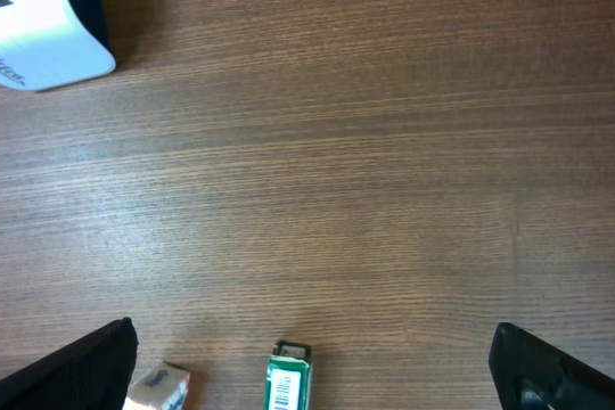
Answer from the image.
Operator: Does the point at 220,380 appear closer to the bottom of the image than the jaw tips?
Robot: Yes
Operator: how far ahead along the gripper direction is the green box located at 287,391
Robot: 0.087 m
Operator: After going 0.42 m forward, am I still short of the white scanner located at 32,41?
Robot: No
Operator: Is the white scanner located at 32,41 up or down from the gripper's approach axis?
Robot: Up
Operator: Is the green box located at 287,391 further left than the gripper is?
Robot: Yes
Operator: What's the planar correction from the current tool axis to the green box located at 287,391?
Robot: Left by 0.016 m and down by 0.128 m
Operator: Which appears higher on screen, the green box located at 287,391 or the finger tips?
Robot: The finger tips
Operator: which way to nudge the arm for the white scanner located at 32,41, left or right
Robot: Left
